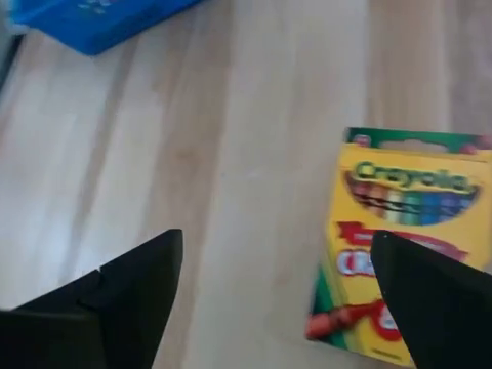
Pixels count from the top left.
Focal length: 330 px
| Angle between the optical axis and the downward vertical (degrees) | 28 degrees |
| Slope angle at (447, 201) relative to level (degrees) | 4 degrees |
